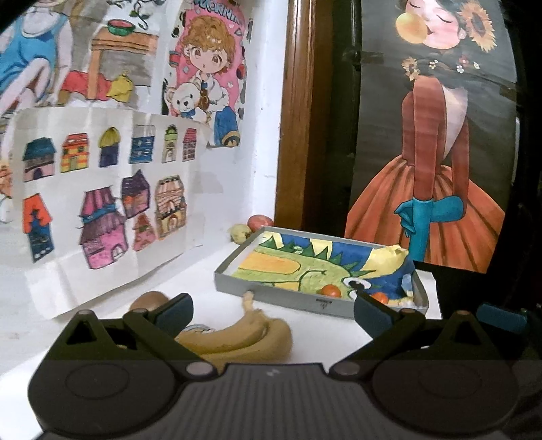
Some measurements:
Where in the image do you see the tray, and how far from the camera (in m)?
(x=288, y=298), 0.376 metres

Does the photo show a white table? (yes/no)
yes

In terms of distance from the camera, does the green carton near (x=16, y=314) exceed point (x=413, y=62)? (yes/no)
can't see any green carton

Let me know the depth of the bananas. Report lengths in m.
0.279 metres

